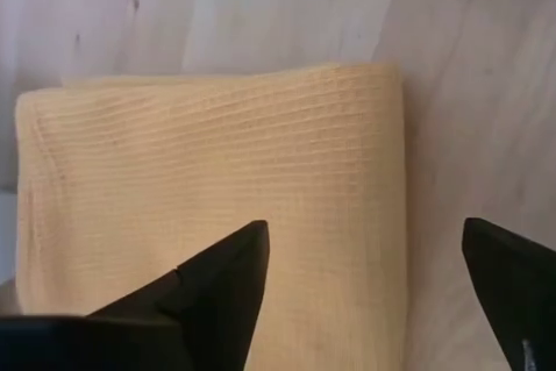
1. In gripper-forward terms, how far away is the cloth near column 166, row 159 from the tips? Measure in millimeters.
64 millimeters.
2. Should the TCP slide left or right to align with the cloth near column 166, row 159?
Left.
